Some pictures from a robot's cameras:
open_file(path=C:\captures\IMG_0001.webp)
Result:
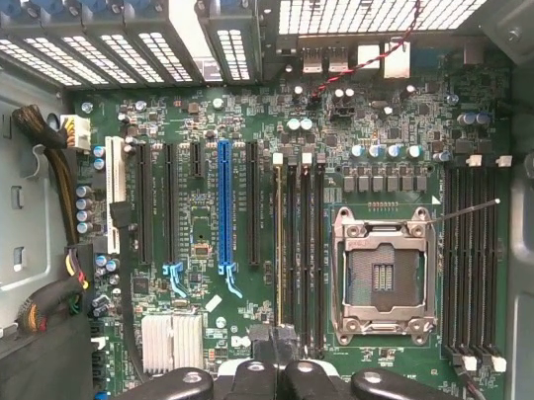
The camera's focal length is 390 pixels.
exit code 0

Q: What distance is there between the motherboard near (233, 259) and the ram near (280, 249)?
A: I'd say 1.4 inches.
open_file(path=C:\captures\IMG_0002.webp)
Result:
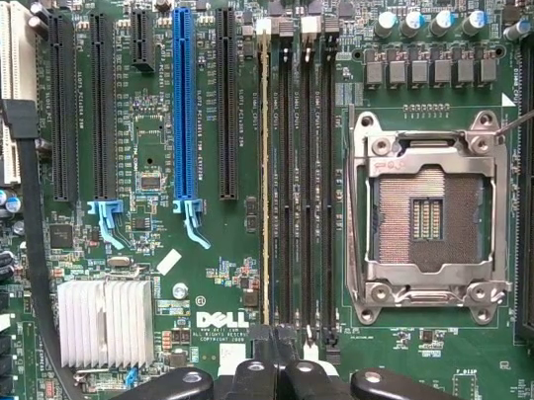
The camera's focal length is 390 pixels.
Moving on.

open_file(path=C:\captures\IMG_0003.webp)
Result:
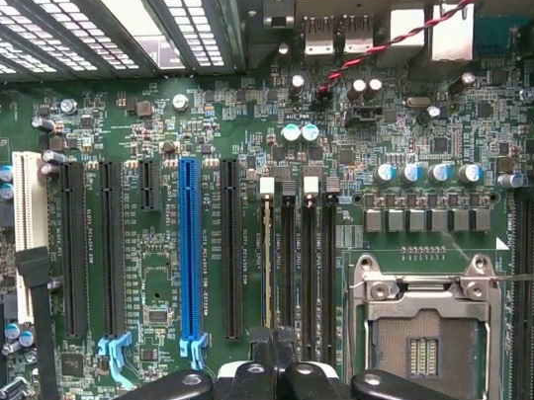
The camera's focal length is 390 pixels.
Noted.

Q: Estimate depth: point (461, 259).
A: About 7.7 inches.
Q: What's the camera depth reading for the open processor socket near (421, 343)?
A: I'd estimate 7.7 inches.
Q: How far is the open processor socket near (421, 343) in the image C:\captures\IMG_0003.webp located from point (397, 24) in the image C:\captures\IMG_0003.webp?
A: The distance is about 5.9 inches.
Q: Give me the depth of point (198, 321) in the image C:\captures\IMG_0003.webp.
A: The depth is 7.5 inches.
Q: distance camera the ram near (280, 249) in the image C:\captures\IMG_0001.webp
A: Maybe 11.3 inches.
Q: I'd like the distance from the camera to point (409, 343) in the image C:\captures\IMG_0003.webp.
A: It's roughly 7.6 inches from the lens.
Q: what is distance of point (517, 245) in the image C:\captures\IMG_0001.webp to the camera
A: It's about 11.2 inches away.
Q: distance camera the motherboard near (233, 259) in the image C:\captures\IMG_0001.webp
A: The depth is 11.5 inches.
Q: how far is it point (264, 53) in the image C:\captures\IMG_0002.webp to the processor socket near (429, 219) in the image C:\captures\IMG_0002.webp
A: The distance is about 4.3 inches.
